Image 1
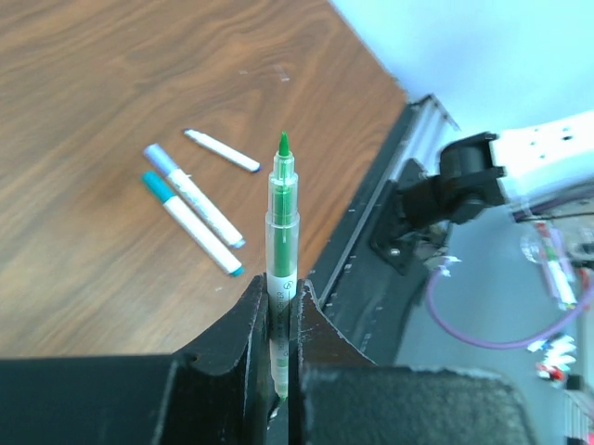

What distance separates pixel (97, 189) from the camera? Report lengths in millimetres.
The depth is 294 mm.
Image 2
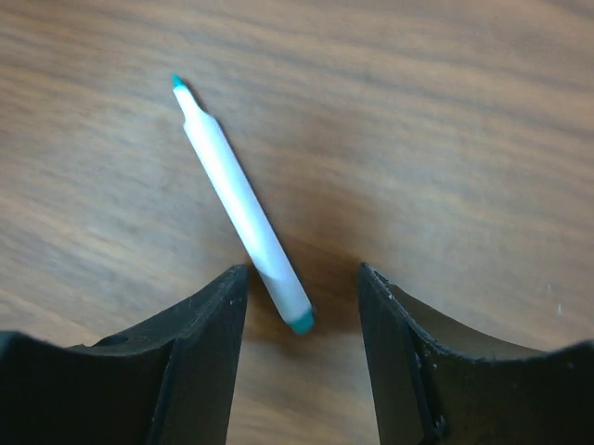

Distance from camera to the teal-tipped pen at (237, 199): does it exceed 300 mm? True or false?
false
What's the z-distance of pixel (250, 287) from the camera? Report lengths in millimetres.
Approximately 154 mm.
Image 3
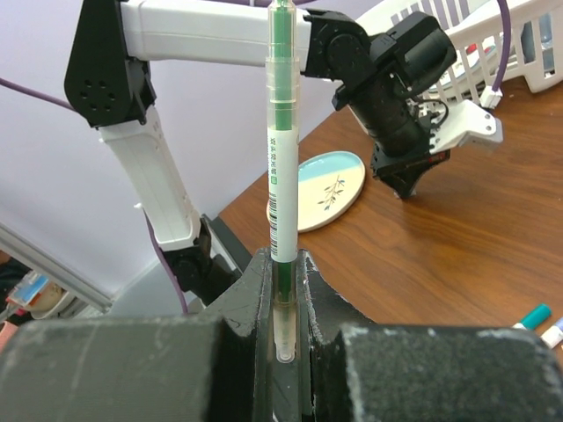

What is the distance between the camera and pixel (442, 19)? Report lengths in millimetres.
The camera is 748 mm from pixel (442, 19).
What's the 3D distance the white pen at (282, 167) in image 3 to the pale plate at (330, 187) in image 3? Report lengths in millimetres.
About 541 mm apart.
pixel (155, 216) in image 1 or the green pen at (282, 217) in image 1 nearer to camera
Closer: the green pen at (282, 217) in image 1
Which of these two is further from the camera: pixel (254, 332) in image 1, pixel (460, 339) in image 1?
Pixel (460, 339) in image 1 is the more distant one.
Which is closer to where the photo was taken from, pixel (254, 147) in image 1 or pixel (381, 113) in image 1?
Pixel (254, 147) in image 1 is closer to the camera.
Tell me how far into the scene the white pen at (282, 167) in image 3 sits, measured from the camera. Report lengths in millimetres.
That's 111 mm.
